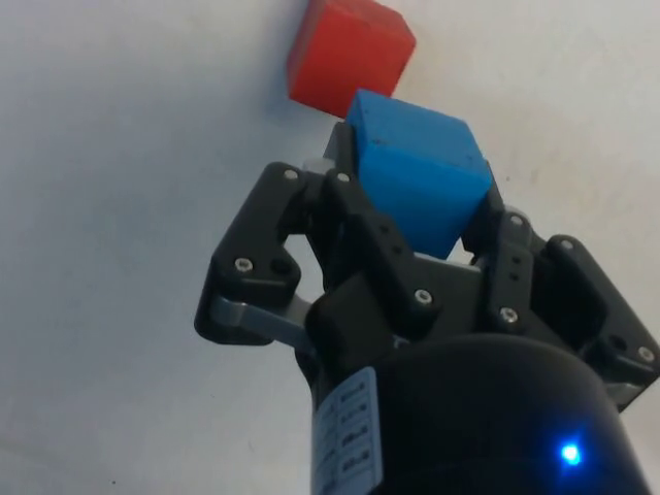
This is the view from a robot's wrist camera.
**Question:** Which is closest to the camera between the blue cube at pixel (418,168) and the red cube at pixel (350,58)?
**Answer:** blue cube

**Question:** how far away is pixel (546,193) from the camera in this shot
Answer in centimetres.
**Answer:** 41.7

**Question:** What is the distance between the camera and pixel (277,451)? Answer in centimetres.
**Answer:** 55.9

**Question:** which one closer to camera, pixel (261,309) or pixel (564,32)?
**Answer:** pixel (261,309)

**Question:** Depth estimate for pixel (89,275), please. Answer in centimetres.
**Answer:** 43.0

**Question:** Estimate how far from the lens pixel (604,160) is. Answer in centimetres.
**Answer:** 40.5

**Question:** is pixel (134,462) closer than 100 cm to the camera
**Answer:** Yep.

**Question:** Pixel (261,309) is how far from the blue cube at pixel (418,168)? Answer in centimetres.
**Answer:** 8.6

